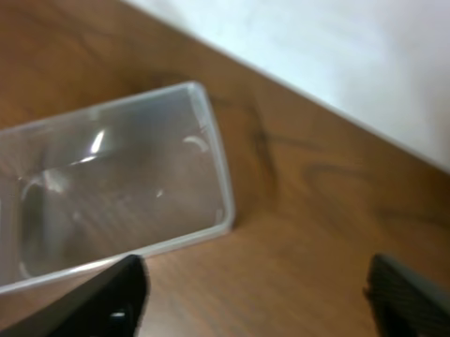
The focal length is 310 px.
approach-axis distance from the gripper tips to the container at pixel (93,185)	12.3 inches.
the container offset from gripper (L/R)	Left: 9.1 inches.
